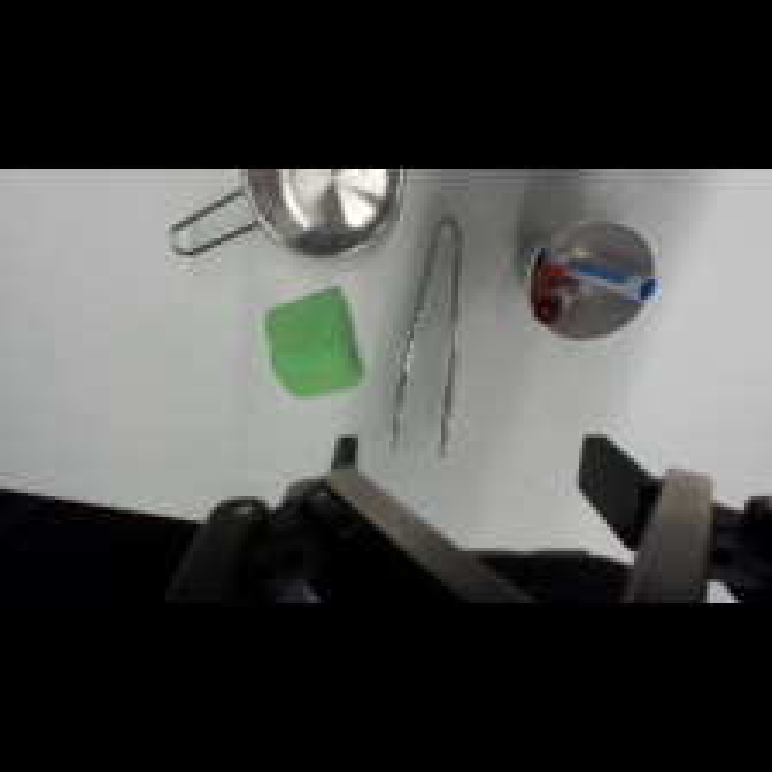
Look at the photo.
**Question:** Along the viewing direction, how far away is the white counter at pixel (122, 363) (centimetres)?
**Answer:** 47.4 cm

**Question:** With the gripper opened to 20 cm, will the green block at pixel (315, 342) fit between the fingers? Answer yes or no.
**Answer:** yes

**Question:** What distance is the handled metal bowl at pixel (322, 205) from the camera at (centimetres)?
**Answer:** 39.5 cm

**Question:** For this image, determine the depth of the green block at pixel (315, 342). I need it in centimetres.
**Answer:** 40.9 cm

